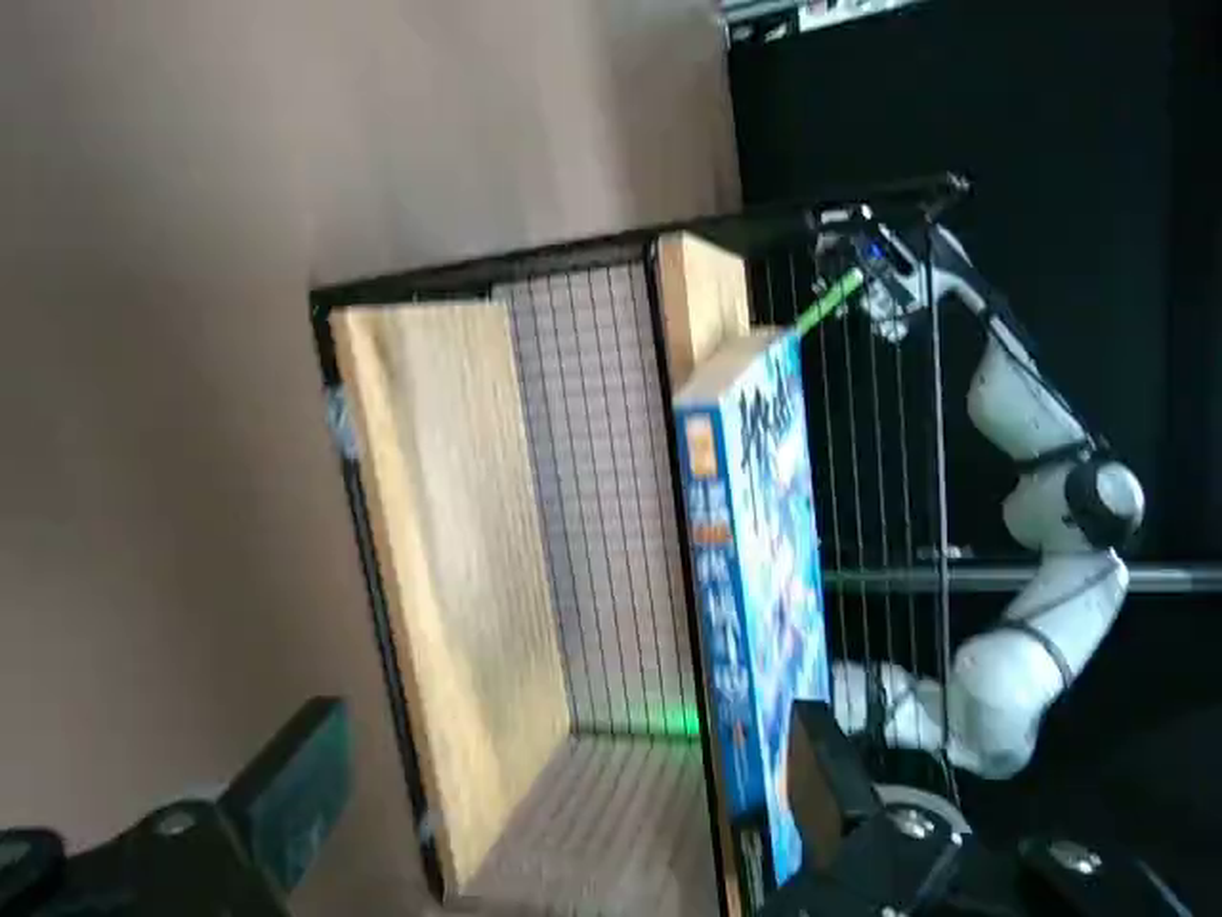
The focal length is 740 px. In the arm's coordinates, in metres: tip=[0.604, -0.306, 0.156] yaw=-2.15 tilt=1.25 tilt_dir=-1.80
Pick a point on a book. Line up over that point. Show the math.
Book: pixel (739, 409)
Going straight down, the gripper lands at: (73, 686)
Offset right in the picture ~ 0.090 m
Offset up in the picture ~ 0.089 m
Picture right, in the arm's axes = (cos(yaw), sin(yaw)) = (cos(-2.15), sin(-2.15)) = (-0.547, -0.837)
Picture up, in the arm's axes = (-sin(yaw), cos(yaw)) = (0.837, -0.547)
Move = offset right * picture right + offset up * picture up = 0.090 * (-0.547, -0.837) + 0.089 * (0.837, -0.547) = (0.025, -0.124) m
Goal = tip + move = (0.604, -0.306) + (0.025, -0.124) = (0.629, -0.430) m
Distance to move = sqrt(0.025**2 + (-0.124)**2) = 0.126 m
Already lined up (within 0.02 m)? 0.126 >= 0.02, so no
